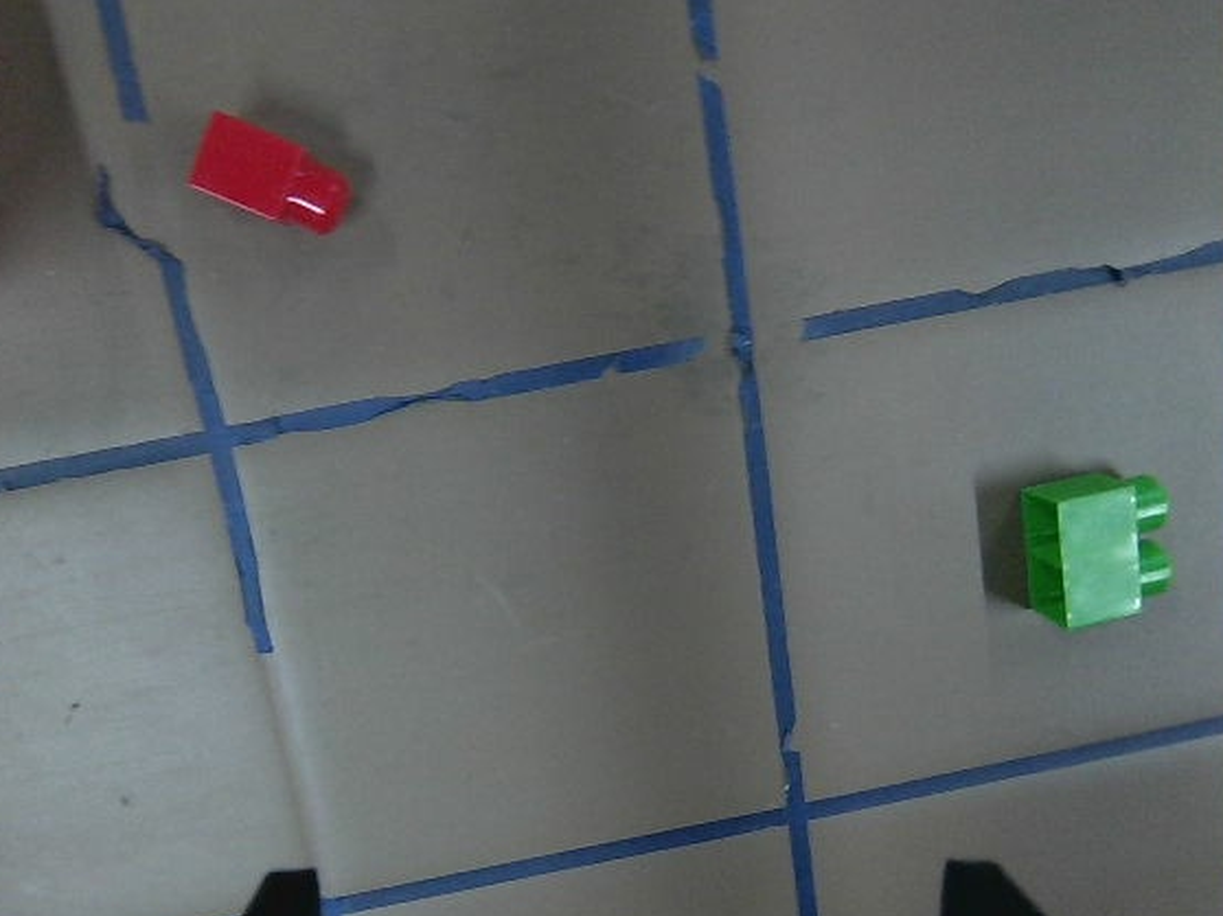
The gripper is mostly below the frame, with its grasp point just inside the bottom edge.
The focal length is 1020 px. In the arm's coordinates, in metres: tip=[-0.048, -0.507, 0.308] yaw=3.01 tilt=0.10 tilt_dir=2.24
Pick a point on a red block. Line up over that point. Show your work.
Red block: pixel (250, 165)
Spot straight below the gripper: (528, 526)
Error right in the picture: about -0.106 m
Error up in the picture: about 0.155 m
Picture right, in the arm's axes = (cos(yaw), sin(yaw)) = (cos(3.01), sin(3.01)) = (-0.991, 0.131)
Picture up, in the arm's axes = (-sin(yaw), cos(yaw)) = (-0.131, -0.991)
Move = error right * picture right + error up * picture up = -0.106 * (-0.991, 0.131) + 0.155 * (-0.131, -0.991) = (0.085, -0.167) m
Target = tip + move = (-0.048, -0.507) + (0.085, -0.167) = (0.037, -0.674) m
Length of the move = sqrt(0.085^2 + (-0.167)^2) = 0.187 m
Lined up before moving (within 0.02 m)? 0.187 >= 0.02, so no
